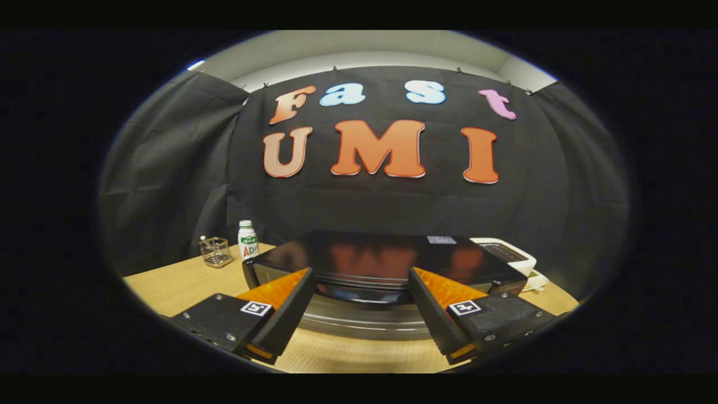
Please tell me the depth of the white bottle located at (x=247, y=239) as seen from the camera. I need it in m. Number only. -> 0.379
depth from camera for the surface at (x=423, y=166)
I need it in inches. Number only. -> 21.8
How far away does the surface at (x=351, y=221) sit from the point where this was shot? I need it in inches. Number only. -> 26.6
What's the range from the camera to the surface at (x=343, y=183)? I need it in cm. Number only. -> 66.0
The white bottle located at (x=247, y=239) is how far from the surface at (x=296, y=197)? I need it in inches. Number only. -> 15.0
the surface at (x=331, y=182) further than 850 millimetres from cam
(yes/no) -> No.
